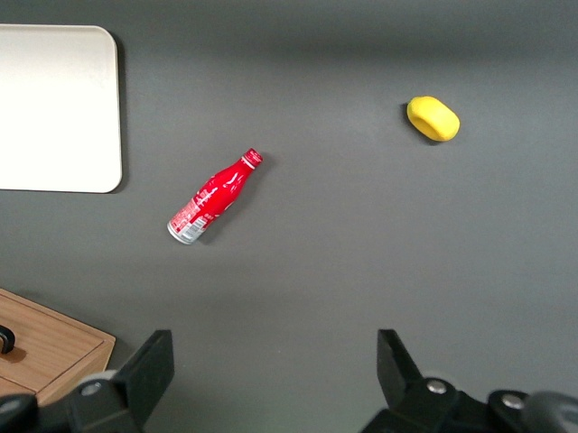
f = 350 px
Query: nearer the camera? the point at [75, 413] or the tray at [64, 108]
Result: the point at [75, 413]
Query: Work out how far the point at [448, 220] is from the camera's viewpoint.
Result: 0.574 meters
Query: I'd like the distance from the camera to the drawer cabinet at [55, 348].
Result: 0.545 meters
Query: The tray at [64, 108] is how far from the drawer cabinet at [55, 348]?
Result: 0.396 meters
Query: What's the depth to the point at [551, 157]?
Result: 0.553 meters
Query: The point at [244, 270] — depth?
Result: 0.605 meters
Query: What's the depth of the point at [50, 339] in this frame?
Result: 0.560 meters
Query: Give the depth of the point at [59, 66] relative to the camera.
Result: 0.578 meters
